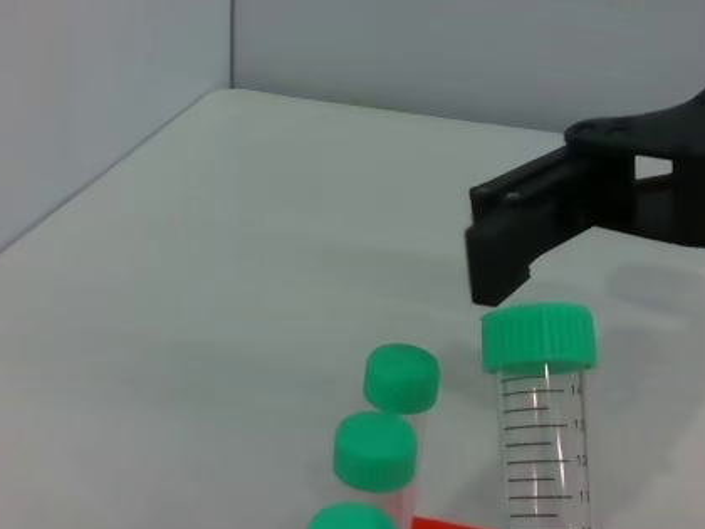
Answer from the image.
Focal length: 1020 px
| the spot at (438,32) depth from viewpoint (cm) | 77.8 |
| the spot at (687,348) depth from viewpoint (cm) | 53.2 |
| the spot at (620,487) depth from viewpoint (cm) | 42.9 |
